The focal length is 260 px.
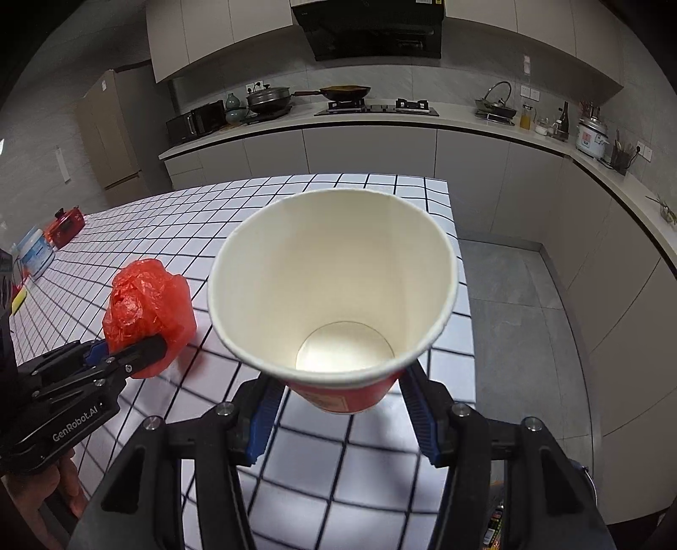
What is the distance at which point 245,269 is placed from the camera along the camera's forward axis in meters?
0.095

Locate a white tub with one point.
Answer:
(36,252)

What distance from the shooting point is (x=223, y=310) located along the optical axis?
3.02 inches

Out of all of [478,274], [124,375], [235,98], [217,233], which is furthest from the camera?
[235,98]

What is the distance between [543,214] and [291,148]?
5.430 feet

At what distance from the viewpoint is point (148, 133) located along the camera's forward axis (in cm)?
142.5

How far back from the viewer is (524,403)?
855 millimetres

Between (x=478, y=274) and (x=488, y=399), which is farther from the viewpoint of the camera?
(x=478, y=274)

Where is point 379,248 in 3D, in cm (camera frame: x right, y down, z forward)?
(1.7, -1.9, 11.2)

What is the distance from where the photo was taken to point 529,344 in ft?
3.411

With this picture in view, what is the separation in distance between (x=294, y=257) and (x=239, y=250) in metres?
0.029

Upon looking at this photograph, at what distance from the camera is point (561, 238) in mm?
1143

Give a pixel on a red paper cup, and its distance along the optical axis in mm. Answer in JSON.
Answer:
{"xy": [334, 288], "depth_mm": 134}

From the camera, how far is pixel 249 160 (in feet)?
4.943

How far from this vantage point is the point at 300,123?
4.192 ft

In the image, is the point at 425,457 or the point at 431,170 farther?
the point at 431,170

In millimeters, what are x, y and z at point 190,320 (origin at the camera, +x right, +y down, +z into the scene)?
(-104, 20, 158)

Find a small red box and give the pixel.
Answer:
(66, 224)

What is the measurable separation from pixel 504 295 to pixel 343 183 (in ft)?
4.242

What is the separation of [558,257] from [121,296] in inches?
72.87
